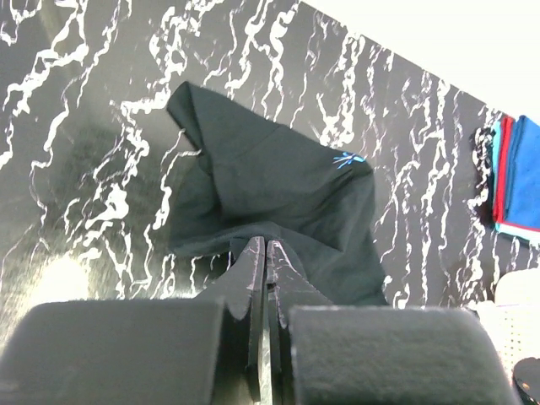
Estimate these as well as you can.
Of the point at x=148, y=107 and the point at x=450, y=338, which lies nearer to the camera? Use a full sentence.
The nearer to the camera, of the point at x=148, y=107 and the point at x=450, y=338, is the point at x=450, y=338.

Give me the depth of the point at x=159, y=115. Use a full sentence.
The camera is separated from the point at x=159, y=115 by 42.3 centimeters.

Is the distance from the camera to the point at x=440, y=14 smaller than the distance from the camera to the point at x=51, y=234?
no

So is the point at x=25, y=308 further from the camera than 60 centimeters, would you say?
no

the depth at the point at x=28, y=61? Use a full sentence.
The distance between the lens and the point at x=28, y=61 is 37.6 centimeters.

